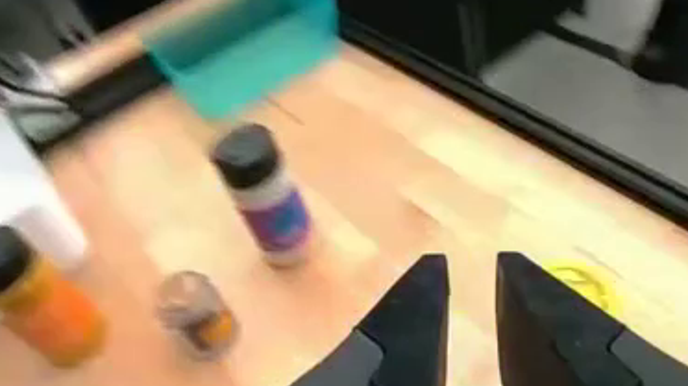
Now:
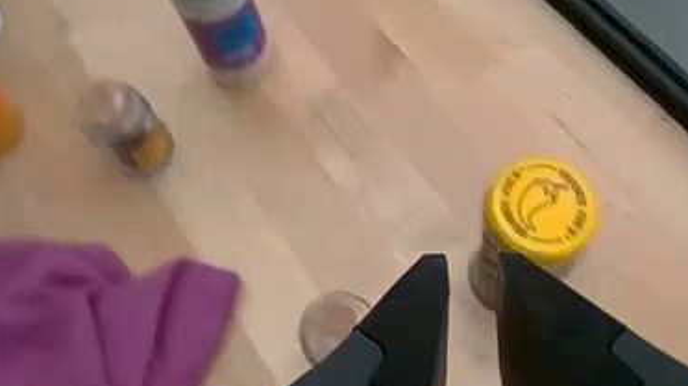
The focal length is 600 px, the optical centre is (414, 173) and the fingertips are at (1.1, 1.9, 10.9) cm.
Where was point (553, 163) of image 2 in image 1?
[573, 267]
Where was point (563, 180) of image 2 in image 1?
[582, 278]
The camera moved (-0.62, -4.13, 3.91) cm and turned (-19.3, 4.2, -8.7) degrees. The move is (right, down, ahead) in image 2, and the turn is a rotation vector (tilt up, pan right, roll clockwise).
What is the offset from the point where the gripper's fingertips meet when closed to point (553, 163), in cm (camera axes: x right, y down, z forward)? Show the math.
In image 1: (573, 267)
Lens distortion: small
With the camera's turn undone = (573, 267) rotated by (19.3, -4.2, 8.7) degrees = (526, 83)
Parallax in y = 83 - 163 = -80 px
Pixels from centre = 83 - 173 = -90 px
Depth = (focal length * move down - pixels from centre * move ahead) / parallax = (600 * (-4.13) - (-90) * 3.91) / (-80) = (-2478 - (-351.9)) / (-80) = -2126.1 / (-80) = 26.6 cm
Right of the camera = (x - centre x) * depth / focal length = (553 - 414) * 26.6 / 600 = 6.2 cm
Down from the camera = (y - centre y) * depth / focal length = (163 - 173) * 26.6 / 600 = -0.4 cm
From the fingertips = (right, down, depth) - fingertips = (6.2, -0.4, 26.6) - (1.1, 1.9, 10.9) = (5.1, -2.3, 15.7) cm
Between the fingers? no
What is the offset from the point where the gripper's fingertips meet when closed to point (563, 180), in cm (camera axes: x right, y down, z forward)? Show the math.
In image 1: (582, 278)
Lens distortion: small
With the camera's turn undone = (582, 278) rotated by (19.3, -4.2, 8.7) degrees = (532, 95)
Parallax in y = 95 - 180 = -85 px
Pixels from centre = 95 - 173 = -78 px
Depth = (focal length * move down - pixels from centre * move ahead) / parallax = (600 * (-4.13) - (-78) * 3.91) / (-85) = (-2478 - (-304.98)) / (-85) = -2173.02 / (-85) = 25.6 cm
Right of the camera = (x - centre x) * depth / focal length = (563 - 414) * 25.6 / 600 = 6.4 cm
Down from the camera = (y - centre y) * depth / focal length = (180 - 173) * 25.6 / 600 = 0.3 cm
From the fingertips = (right, down, depth) - fingertips = (6.4, 0.3, 25.6) - (1.1, 1.9, 10.9) = (5.3, -1.6, 14.7) cm
Between the fingers? no
